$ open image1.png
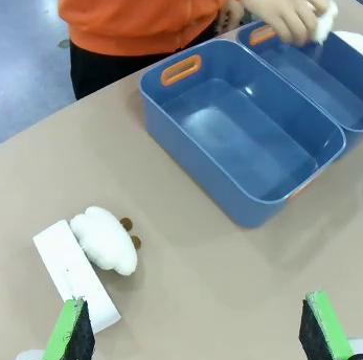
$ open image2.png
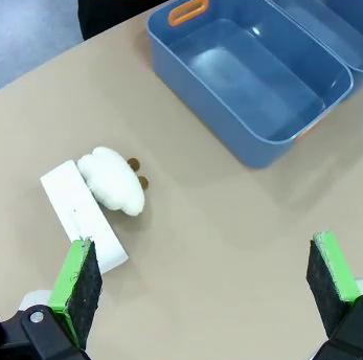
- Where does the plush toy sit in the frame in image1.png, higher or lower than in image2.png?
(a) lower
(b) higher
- (a) lower
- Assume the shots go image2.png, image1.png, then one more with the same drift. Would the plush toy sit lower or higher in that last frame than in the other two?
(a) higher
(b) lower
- (b) lower
